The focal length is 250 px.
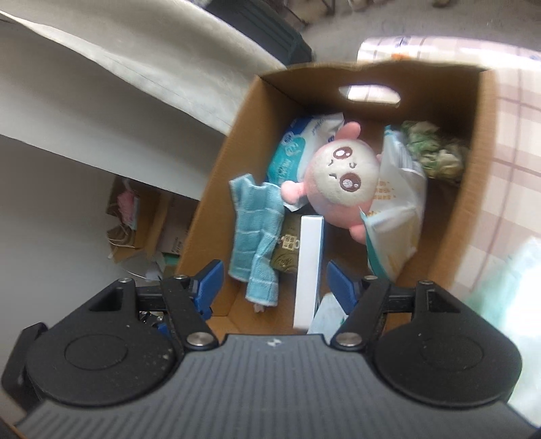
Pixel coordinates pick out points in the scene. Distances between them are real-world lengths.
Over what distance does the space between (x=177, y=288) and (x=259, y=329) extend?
297 millimetres

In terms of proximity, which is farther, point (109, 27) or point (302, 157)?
point (109, 27)

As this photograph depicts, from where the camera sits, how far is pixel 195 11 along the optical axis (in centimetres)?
48.2

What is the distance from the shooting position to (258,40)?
0.817 metres

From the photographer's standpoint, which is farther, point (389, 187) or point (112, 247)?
point (112, 247)

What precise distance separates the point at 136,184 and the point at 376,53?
0.993 m

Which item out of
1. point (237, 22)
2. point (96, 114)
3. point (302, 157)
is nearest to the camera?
point (302, 157)

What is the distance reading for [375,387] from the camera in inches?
1.52

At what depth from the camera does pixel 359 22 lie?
2.919 ft

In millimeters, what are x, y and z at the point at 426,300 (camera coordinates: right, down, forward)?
(52, 32, 71)

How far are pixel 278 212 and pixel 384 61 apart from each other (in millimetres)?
206

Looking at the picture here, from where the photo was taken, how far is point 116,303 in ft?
0.243

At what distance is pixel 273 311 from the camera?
328 millimetres

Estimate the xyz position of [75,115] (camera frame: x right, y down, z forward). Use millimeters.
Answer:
(-502, -226, 459)

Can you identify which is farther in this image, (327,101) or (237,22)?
(237,22)

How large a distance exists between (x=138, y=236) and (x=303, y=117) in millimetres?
866

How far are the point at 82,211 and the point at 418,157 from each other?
137.4 centimetres

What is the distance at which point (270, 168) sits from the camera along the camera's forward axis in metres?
0.337

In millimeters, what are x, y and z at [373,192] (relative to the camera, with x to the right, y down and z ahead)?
(91, -12, 223)

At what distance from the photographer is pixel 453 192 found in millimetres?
209

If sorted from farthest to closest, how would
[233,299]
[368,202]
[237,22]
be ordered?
[237,22] > [233,299] > [368,202]

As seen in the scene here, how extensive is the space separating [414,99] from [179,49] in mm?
570

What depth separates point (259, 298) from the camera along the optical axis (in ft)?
0.977
